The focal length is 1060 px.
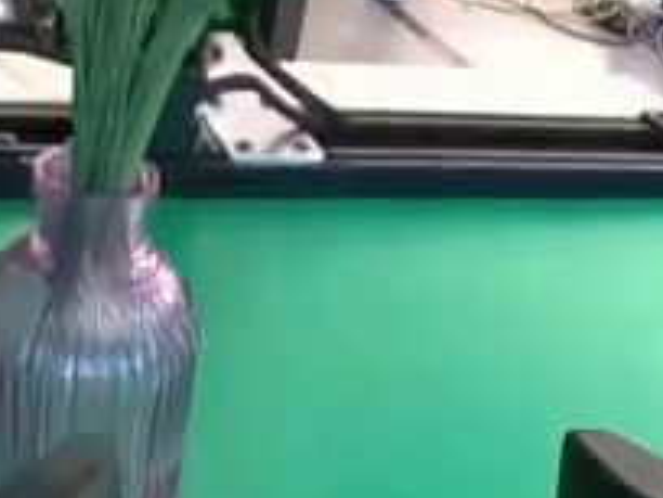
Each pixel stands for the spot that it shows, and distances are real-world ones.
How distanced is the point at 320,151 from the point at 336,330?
0.452ft

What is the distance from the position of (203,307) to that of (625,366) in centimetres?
18.2

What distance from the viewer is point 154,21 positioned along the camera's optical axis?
21.3 cm

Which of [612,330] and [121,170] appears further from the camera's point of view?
[612,330]

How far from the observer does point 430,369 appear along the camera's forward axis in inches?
16.84

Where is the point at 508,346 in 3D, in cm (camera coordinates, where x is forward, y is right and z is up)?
(45.4, 7.4, -4.2)

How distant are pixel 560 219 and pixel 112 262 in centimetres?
37.8

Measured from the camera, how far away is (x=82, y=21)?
0.700 feet

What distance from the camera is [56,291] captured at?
23.4 cm

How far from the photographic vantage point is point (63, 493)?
85 millimetres

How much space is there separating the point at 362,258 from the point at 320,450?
14.2 centimetres

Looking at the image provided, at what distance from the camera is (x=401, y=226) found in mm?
532

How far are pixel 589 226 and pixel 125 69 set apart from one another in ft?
1.306

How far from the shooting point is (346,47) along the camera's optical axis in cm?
326.2

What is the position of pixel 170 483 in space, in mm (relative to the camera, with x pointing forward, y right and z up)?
(270, -42, -61)

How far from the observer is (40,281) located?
0.773 ft

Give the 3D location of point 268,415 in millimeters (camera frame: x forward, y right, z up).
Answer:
(382, -24, -61)

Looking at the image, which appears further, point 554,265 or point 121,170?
point 554,265

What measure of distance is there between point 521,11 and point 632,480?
3.918 metres

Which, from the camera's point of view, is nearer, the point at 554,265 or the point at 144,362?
the point at 144,362

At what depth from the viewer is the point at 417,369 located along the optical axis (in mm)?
426
